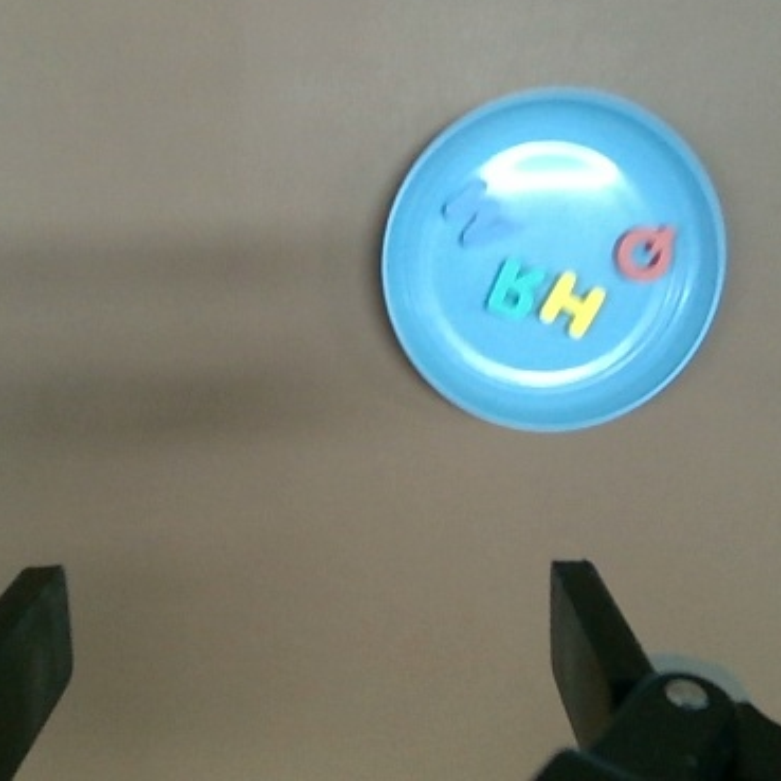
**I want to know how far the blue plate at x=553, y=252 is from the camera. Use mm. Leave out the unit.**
492

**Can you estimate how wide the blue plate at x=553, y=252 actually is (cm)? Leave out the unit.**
19.8

